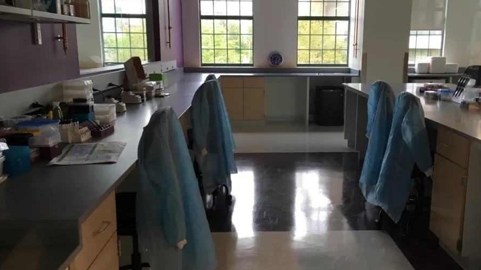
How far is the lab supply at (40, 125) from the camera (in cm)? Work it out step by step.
Edges: (17, 124), (59, 124)
Real span ≈ 19.8 cm
Span in the image = 59 - 17 = 42 px
Focal length ≈ 460 px
Depth = focal length × real span / span in the image = 460 × 19.8 / 42 = 216.9 cm
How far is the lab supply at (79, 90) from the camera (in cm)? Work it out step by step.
Edges: (62, 90), (92, 90)
Real span ≈ 21.3 cm
Span in the image = 92 - 62 = 30 px
Depth = focal length × real span / span in the image = 460 × 21.3 / 30 = 326.6 cm
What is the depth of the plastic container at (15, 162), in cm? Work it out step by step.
Edges: (11, 145), (11, 176)
Real span ≈ 12.9 cm
Span in the image = 176 - 145 = 31 px
Depth = focal length × real span / span in the image = 460 × 12.9 / 31 = 191.4 cm
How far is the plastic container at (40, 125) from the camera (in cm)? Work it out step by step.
Edges: (17, 125), (59, 125)
Real span ≈ 19.8 cm
Span in the image = 59 - 17 = 42 px
Depth = focal length × real span / span in the image = 460 × 19.8 / 42 = 216.9 cm
